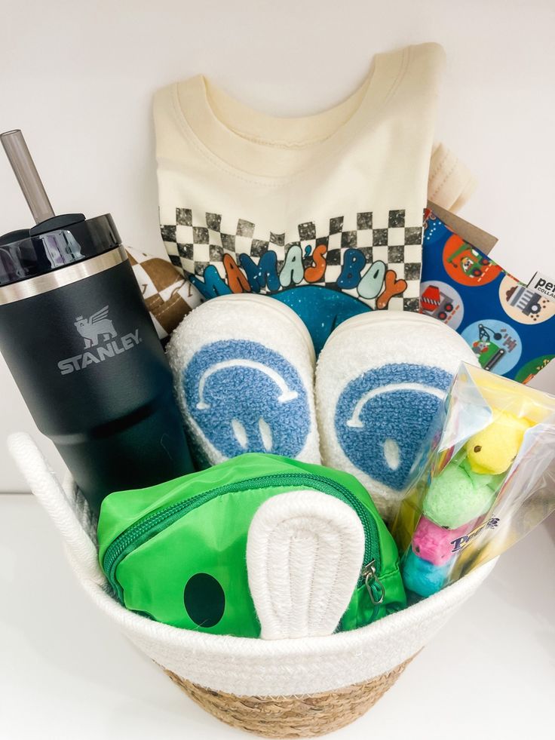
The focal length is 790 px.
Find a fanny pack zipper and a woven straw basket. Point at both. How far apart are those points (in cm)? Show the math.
Fanny pack zipper: pixel (259, 482), depth ~ 48.1 cm
Woven straw basket: pixel (254, 664), depth ~ 45.6 cm
Difference in the image plane ~ 10.1 cm
Depth difference = 48.1 - 45.6 = 2.5 cm
Distance = sqrt(difference in the image plane**2 + depth difference**2) = sqrt(10.1**2 + 2.5**2) = 10.4 cm
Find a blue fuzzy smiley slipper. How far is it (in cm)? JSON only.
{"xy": [384, 395], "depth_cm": 54.3}
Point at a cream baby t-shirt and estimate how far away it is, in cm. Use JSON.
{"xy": [308, 191], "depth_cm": 61.1}
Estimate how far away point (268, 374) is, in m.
0.553
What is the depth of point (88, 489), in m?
0.553
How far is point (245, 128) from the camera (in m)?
0.628
